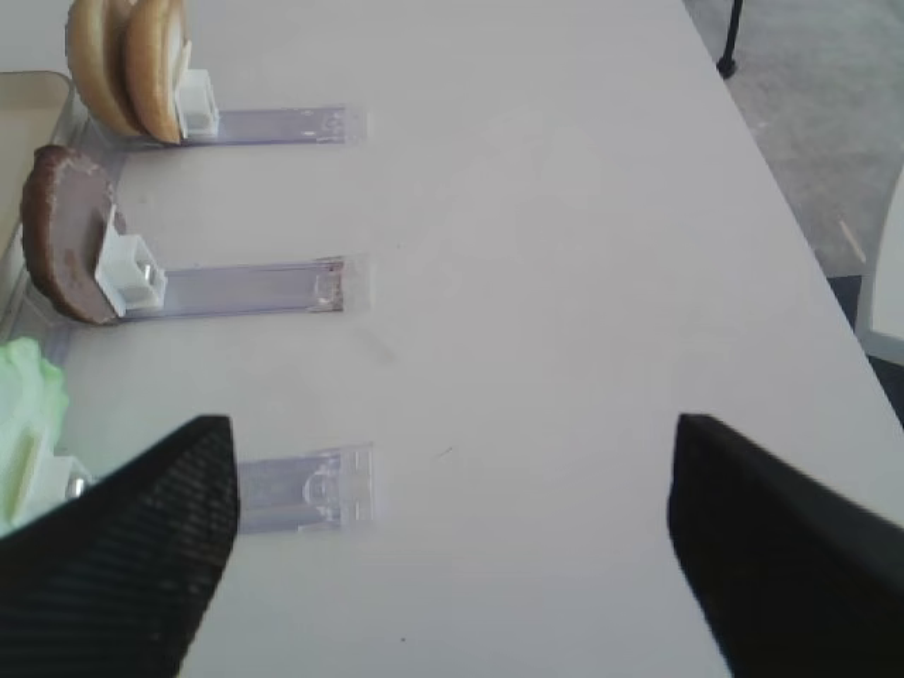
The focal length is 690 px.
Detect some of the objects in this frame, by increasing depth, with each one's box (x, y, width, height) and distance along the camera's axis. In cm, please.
toy burger bun: [21, 145, 96, 180]; 33.1 cm
clear plastic rail: [237, 444, 137, 90]; 33.2 cm
toy burger bun: [66, 0, 78, 136]; 40.0 cm
toy burger bun: [124, 0, 64, 144]; 40.6 cm
beige tray: [0, 72, 79, 264]; 49.7 cm

